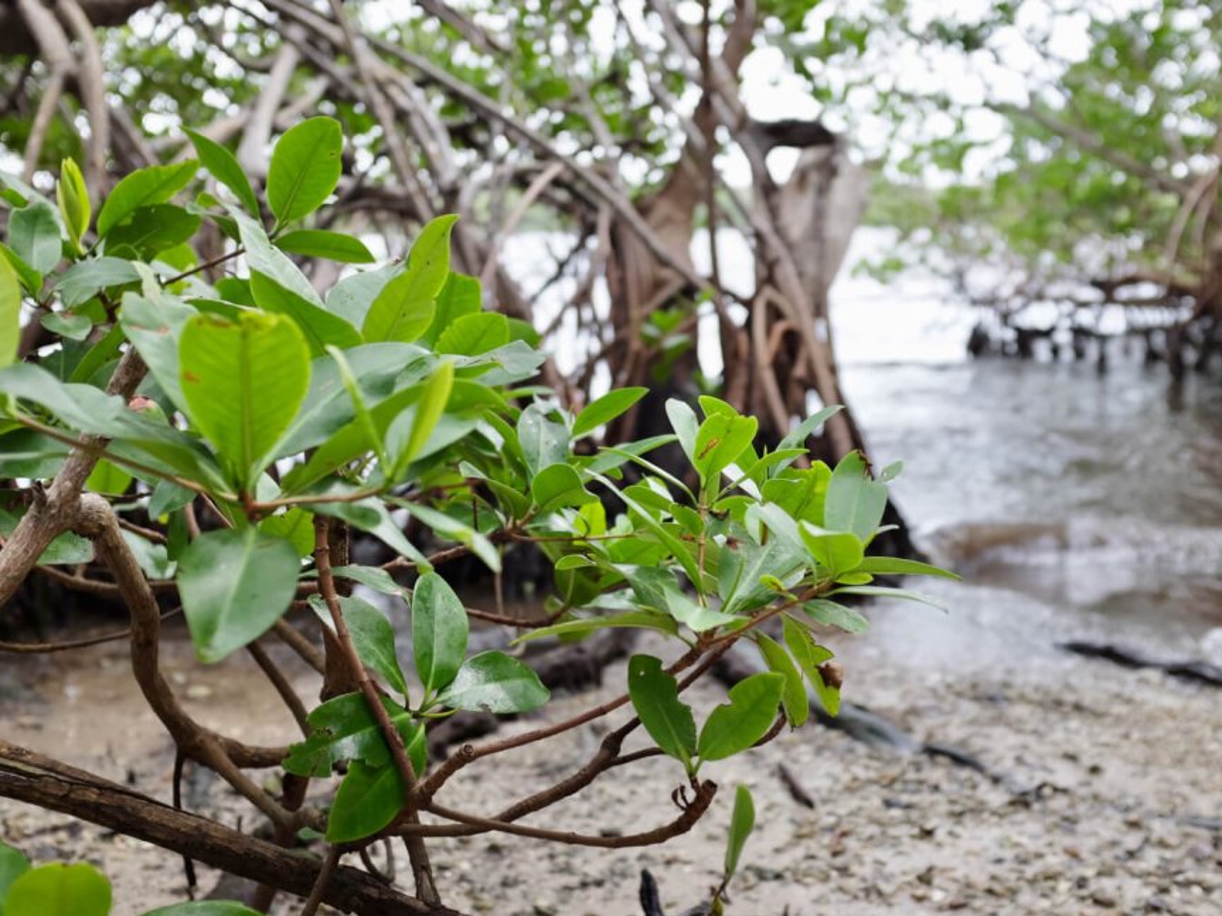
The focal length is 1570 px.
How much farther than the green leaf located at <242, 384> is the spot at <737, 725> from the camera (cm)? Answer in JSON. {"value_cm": 17}
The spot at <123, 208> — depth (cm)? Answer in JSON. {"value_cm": 95}
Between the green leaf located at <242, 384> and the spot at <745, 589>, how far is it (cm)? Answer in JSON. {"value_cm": 31}
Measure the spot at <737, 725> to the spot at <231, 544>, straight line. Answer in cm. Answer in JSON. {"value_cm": 31}
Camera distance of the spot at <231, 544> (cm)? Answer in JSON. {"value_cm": 73}
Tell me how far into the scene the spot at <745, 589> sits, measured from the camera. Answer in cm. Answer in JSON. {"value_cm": 88}
